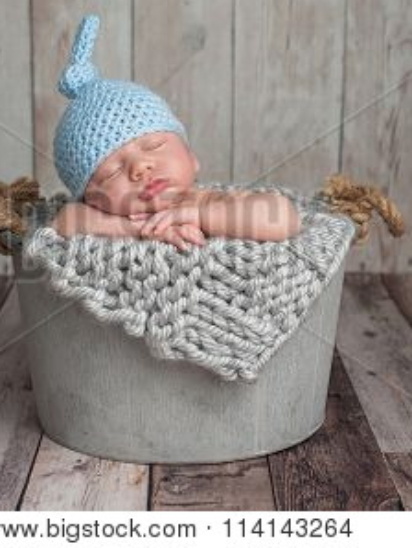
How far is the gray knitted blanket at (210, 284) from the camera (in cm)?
133.4
